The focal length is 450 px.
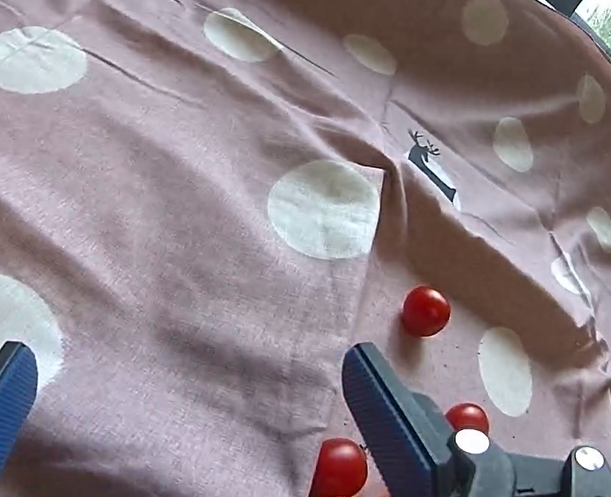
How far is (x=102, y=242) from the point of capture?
18.4 cm

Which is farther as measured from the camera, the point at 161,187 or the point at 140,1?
the point at 140,1

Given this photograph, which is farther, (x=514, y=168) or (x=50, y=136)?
(x=514, y=168)

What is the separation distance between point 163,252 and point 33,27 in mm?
182

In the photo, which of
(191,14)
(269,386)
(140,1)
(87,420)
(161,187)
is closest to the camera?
(87,420)

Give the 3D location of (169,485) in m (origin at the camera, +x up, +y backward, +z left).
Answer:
(-0.075, -0.122, 0.038)

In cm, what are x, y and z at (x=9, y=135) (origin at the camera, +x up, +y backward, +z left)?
(5.6, -18.2, 14.2)

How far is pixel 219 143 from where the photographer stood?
255mm

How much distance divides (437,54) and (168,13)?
333 mm

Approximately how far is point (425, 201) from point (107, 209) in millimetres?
196

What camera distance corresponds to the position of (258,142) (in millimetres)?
267

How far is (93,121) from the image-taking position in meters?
0.22

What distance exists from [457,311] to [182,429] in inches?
8.41

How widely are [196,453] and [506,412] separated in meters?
0.22

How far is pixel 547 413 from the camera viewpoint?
296mm

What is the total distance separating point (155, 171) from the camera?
219mm

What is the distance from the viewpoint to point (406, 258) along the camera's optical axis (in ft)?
0.95

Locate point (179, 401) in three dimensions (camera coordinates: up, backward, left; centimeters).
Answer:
(-5.7, -15.7, 4.5)

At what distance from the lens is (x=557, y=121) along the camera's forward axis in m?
0.51

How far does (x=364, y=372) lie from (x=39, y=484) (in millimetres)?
108

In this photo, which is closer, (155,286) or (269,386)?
(269,386)

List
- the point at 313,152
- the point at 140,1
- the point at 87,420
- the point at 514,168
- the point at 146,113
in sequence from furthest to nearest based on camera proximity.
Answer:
1. the point at 514,168
2. the point at 140,1
3. the point at 313,152
4. the point at 146,113
5. the point at 87,420

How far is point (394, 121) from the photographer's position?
1.312ft
